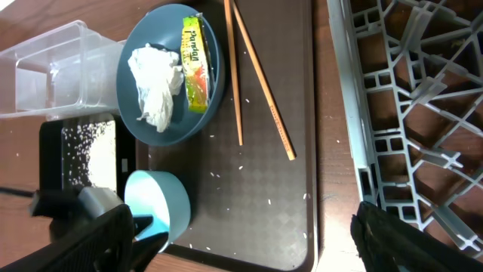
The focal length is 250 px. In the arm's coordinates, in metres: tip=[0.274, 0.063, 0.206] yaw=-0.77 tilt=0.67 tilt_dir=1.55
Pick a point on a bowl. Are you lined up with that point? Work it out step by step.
Bowl: pixel (158, 29)
Going straight down, the gripper lands at: (328, 172)
Error right in the picture: about -0.243 m
Error up in the picture: about 0.209 m
Picture right, in the arm's axes = (cos(yaw), sin(yaw)) = (cos(-0.77), sin(-0.77)) = (0.718, -0.696)
Picture up, in the arm's axes = (-sin(yaw), cos(yaw)) = (0.696, 0.718)
Move = error right * picture right + error up * picture up = -0.243 * (0.718, -0.696) + 0.209 * (0.696, 0.718) = (-0.029, 0.319) m
Goal = tip + move = (0.274, 0.063) + (-0.029, 0.319) = (0.245, 0.382) m
Length of the move = sqrt((-0.029)^2 + 0.319^2) = 0.320 m
Lined up (within 0.02 m)? 0.320 >= 0.02, so no
